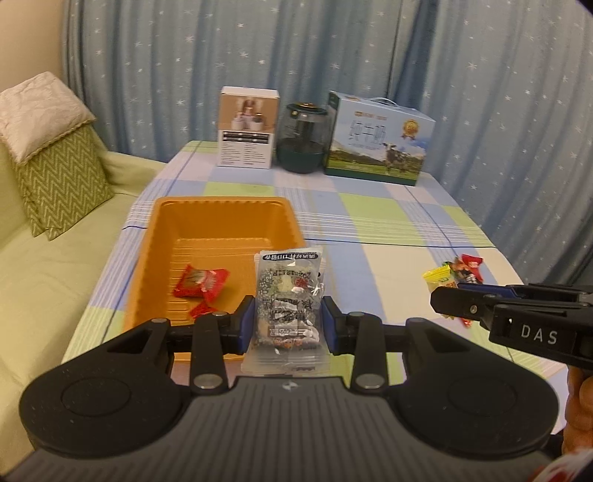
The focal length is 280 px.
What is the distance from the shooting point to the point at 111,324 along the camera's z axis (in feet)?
0.940

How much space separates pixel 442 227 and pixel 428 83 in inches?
18.77

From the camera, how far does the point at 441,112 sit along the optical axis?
2.527 ft

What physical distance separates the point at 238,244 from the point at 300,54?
0.700 m

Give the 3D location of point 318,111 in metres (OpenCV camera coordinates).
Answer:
(0.068, -0.295, 0.614)

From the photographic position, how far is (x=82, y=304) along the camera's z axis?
0.652 meters

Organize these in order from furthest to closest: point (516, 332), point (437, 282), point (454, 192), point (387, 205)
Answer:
point (454, 192), point (387, 205), point (437, 282), point (516, 332)

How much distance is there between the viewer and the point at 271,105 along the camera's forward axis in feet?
1.915

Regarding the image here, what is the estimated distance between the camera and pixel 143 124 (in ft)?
3.496

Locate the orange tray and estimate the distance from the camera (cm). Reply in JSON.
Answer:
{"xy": [222, 208], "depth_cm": 42.6}

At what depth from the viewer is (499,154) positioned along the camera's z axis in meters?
0.766

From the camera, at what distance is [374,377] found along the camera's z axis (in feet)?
0.200

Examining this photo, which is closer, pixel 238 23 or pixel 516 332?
pixel 516 332

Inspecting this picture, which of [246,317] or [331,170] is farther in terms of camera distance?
[331,170]

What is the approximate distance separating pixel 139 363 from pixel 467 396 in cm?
8.4

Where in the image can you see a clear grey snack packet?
(287, 297)

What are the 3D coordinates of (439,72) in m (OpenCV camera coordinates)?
(0.471, -0.513, 0.673)

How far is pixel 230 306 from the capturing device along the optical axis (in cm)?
34.6

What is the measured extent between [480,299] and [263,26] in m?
0.970
